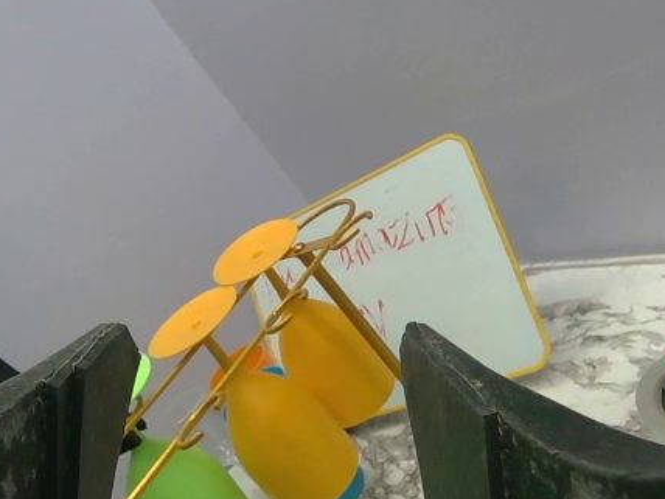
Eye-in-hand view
Relative to the camera, is the point at (372, 142) nearer than the point at (516, 59)?
Answer: Nope
How far does the camera sit from the point at (185, 478), in centimeters? Round it.
Answer: 40 cm
Depth to the point at (216, 120), please. (in centimeters) Round it.
Answer: 98 cm
Please give distance of the point at (216, 120) from the point at (185, 478). (in centimeters) Round it.
Answer: 69 cm
The point at (252, 422) — depth, in centimeters? Round it.
Answer: 43 cm
